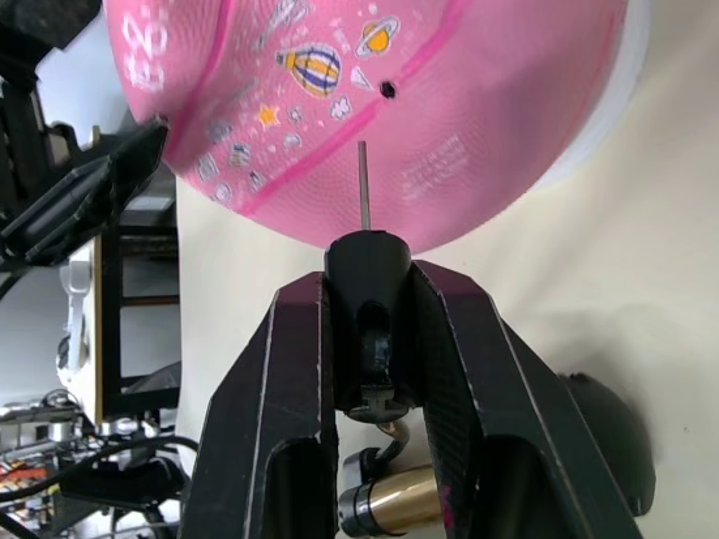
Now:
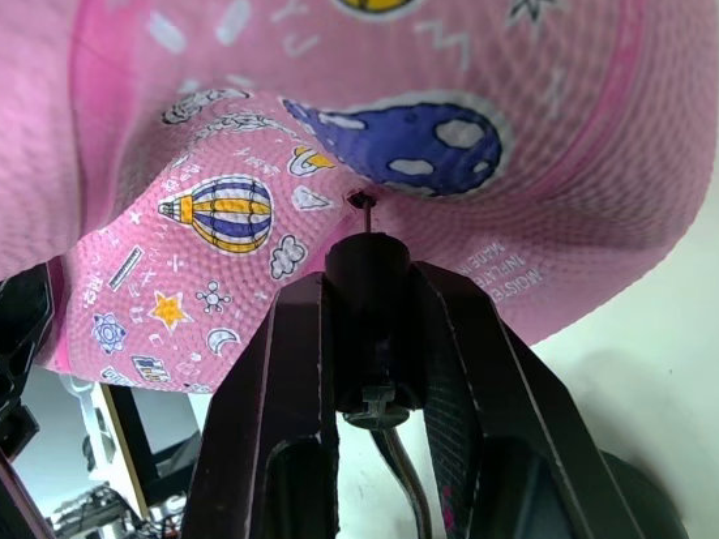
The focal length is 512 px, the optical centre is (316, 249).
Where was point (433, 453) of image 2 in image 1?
on the gripper
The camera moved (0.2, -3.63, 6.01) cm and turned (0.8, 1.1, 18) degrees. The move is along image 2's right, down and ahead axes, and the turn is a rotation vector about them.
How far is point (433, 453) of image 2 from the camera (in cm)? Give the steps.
In image 1: it moves with the camera, so can't triangulate
Depth by eye: about 7.8 cm
